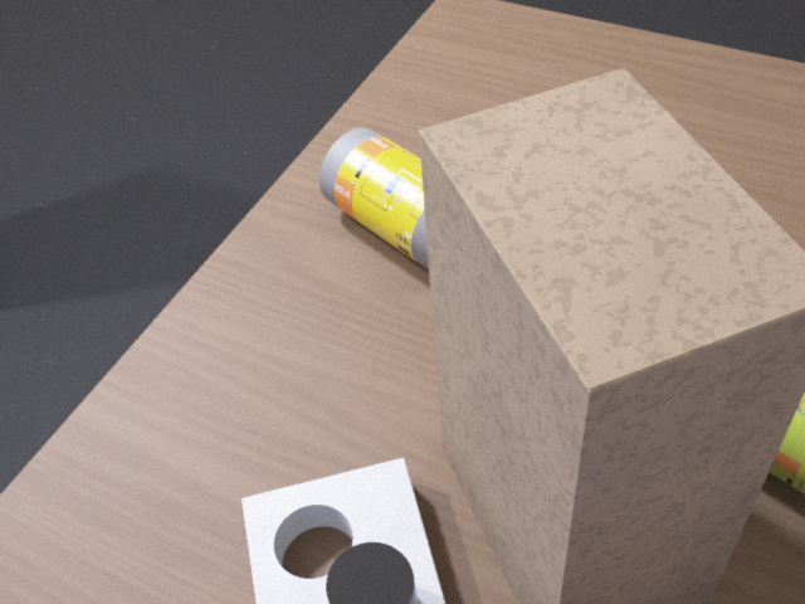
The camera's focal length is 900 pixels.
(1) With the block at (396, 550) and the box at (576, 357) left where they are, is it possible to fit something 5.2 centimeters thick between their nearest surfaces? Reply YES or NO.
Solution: NO.
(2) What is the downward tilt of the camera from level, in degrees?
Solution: Around 49°.
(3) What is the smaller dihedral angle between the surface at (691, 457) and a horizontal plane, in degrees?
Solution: Around 90°.
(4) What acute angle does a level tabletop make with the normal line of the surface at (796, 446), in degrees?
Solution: Around 34°.
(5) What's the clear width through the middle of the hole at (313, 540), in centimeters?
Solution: Around 3.7 centimeters.
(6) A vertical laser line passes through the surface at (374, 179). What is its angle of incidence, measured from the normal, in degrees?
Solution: Around 34°.
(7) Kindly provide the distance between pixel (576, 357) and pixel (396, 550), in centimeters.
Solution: Around 16.9 centimeters.
